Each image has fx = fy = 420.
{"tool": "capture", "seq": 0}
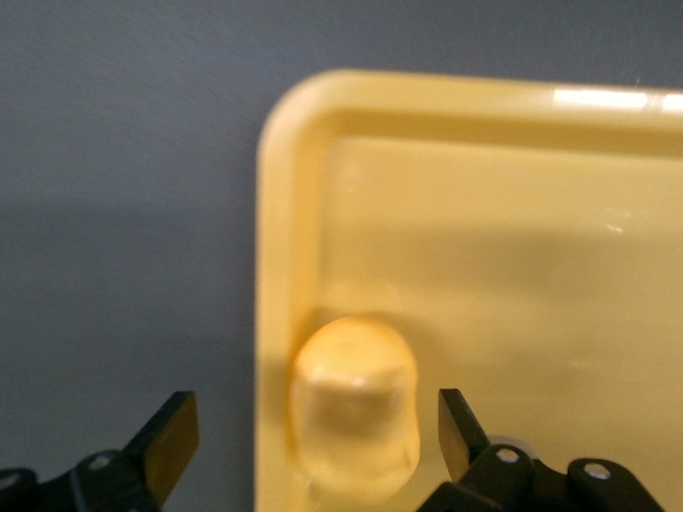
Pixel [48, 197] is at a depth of 8.4 in.
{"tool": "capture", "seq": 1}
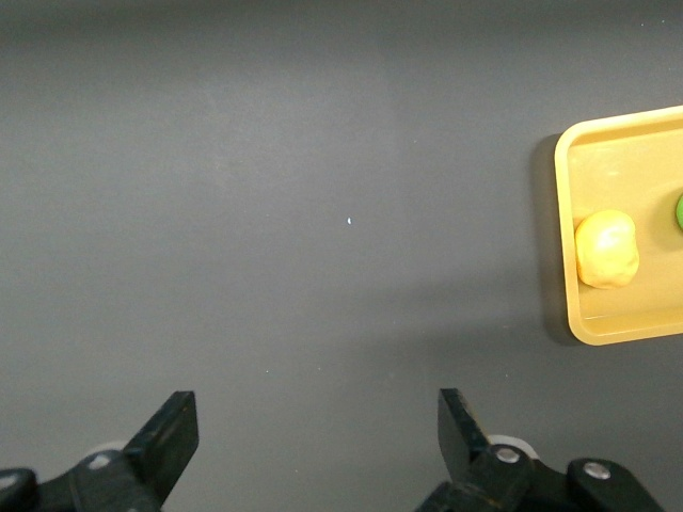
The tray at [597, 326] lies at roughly 19.8 in from the camera.
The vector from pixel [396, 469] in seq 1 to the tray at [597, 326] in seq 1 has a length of 12.4 in.
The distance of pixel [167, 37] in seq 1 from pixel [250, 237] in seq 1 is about 9.8 in.
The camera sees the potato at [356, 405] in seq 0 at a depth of 6.9 in.
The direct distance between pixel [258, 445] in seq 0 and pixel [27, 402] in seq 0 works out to 5.9 in.
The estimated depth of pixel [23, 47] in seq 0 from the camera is 7.8 in.
